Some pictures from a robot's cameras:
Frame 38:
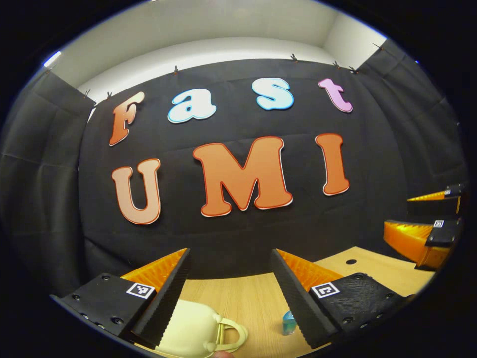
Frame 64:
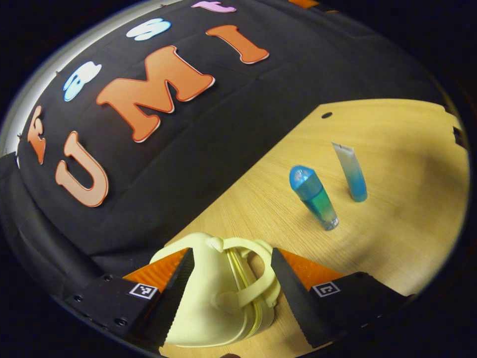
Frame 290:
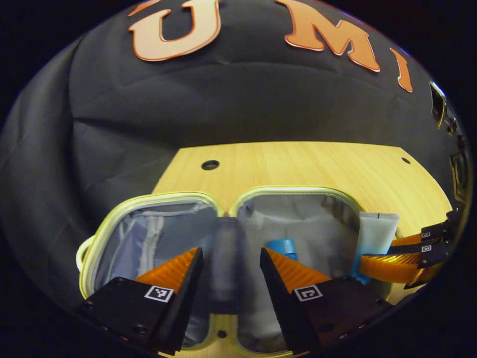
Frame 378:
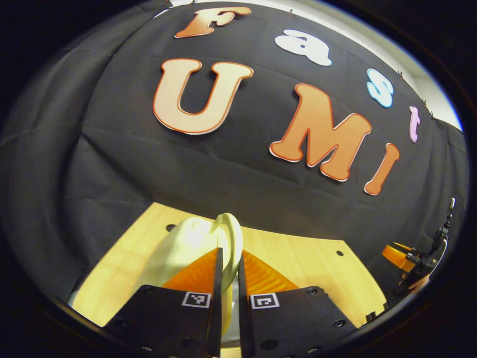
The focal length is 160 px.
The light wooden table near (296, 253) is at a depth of 61.0 centimeters.
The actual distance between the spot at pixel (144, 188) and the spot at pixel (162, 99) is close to 44.2 centimeters.
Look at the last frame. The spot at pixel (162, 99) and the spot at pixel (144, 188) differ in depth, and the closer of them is the spot at pixel (162, 99).
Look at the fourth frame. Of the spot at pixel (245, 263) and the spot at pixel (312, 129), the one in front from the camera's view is the spot at pixel (245, 263).
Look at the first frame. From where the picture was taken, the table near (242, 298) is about 47.4 centimeters away.
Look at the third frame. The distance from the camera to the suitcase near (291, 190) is 26.4 centimeters.
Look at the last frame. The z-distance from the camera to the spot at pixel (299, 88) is 43.8 centimeters.
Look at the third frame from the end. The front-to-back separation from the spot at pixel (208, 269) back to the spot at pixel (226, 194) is 48.0 centimeters.
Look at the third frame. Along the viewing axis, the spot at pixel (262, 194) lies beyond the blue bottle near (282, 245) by 6.2 centimeters.
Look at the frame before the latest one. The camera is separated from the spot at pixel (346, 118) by 45.0 centimeters.
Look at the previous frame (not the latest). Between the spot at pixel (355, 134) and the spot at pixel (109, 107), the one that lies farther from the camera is the spot at pixel (355, 134).
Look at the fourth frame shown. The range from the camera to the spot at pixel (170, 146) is 54.1 centimeters.
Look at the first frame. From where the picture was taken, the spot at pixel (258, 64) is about 71.3 centimeters away.
